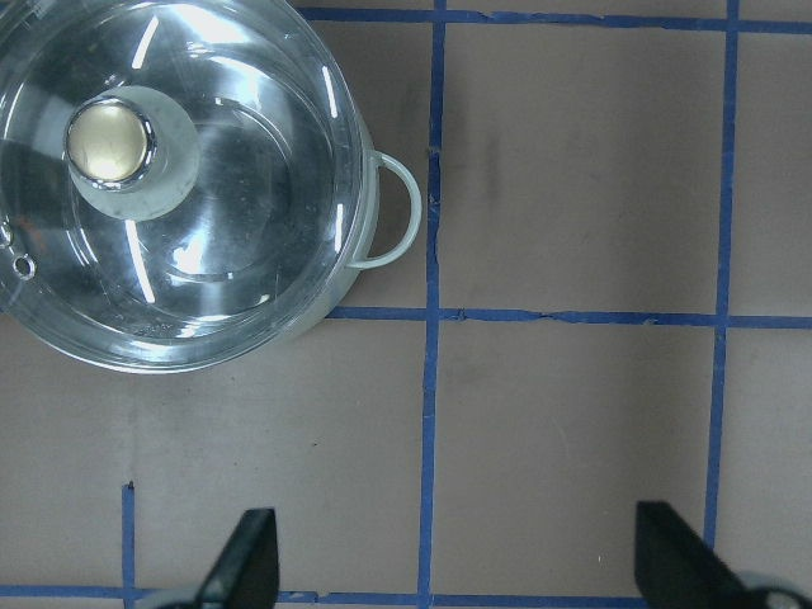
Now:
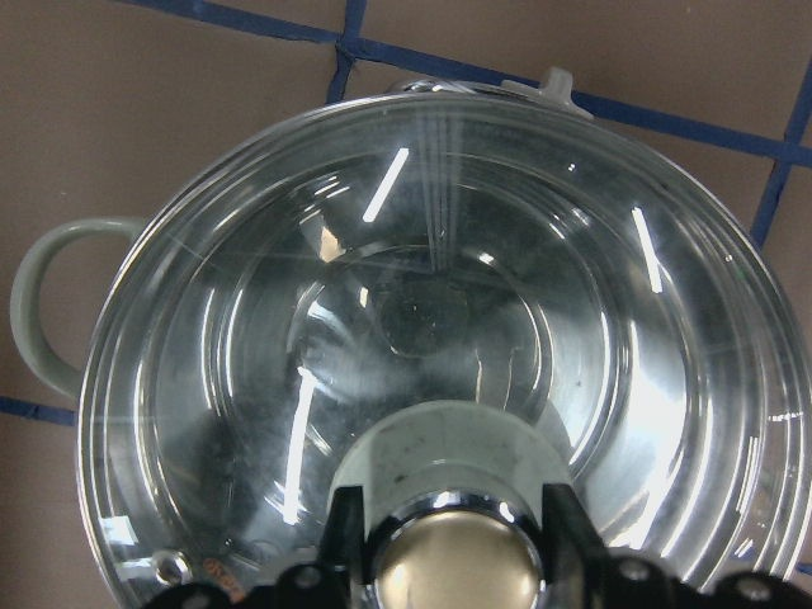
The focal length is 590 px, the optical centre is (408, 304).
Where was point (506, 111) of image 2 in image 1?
out of view
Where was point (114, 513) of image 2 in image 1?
out of view
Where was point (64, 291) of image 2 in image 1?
out of view
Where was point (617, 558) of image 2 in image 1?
on the gripper
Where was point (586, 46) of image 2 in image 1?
out of view
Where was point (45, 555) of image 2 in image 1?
out of view
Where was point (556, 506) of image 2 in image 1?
on the gripper
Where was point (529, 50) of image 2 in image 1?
out of view
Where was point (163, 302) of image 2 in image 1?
out of view
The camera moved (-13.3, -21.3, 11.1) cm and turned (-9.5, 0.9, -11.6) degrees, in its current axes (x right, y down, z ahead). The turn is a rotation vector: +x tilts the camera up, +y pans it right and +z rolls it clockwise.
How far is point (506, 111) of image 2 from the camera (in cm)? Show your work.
Match in image 1: out of view, so can't triangulate
Depth by eye ≈ 17.9 cm
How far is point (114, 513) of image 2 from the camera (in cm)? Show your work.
Match in image 1: out of view, so can't triangulate
Depth by eye ≈ 20.1 cm
